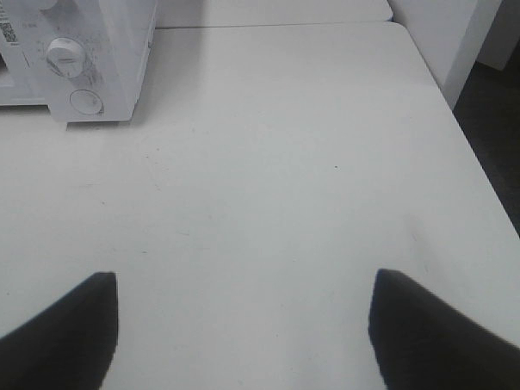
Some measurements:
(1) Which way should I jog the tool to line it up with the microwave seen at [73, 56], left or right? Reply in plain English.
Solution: Should be left.
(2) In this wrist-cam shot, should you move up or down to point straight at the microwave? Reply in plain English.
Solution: The gripper should go up.
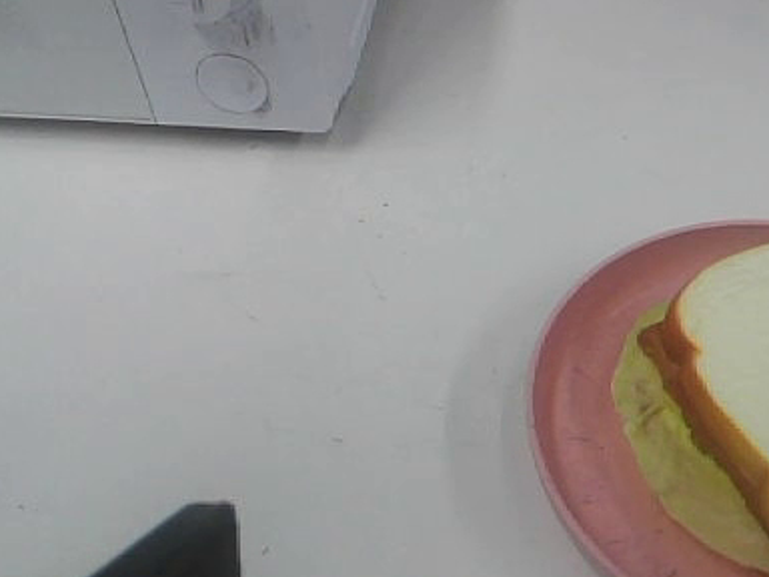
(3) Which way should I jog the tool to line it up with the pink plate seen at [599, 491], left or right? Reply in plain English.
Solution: Should be right.
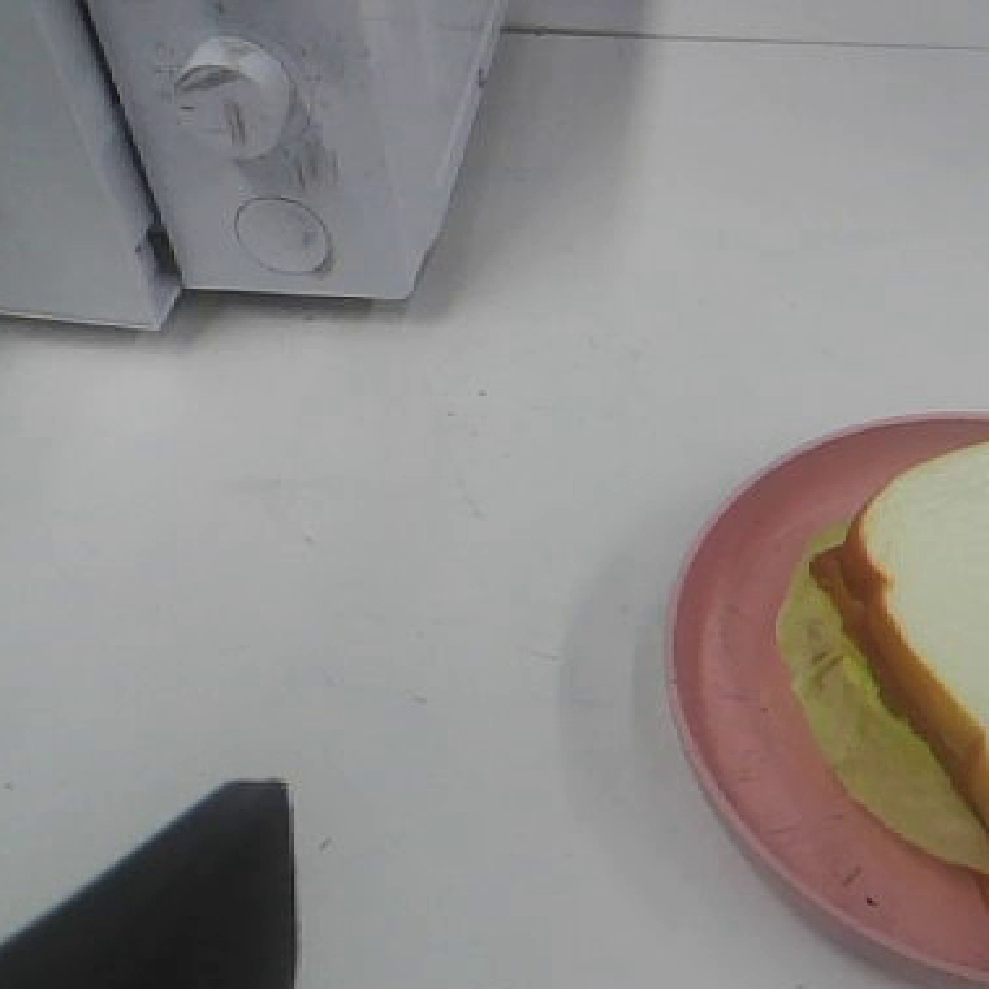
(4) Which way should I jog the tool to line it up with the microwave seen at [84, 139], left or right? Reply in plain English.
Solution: Should be left.
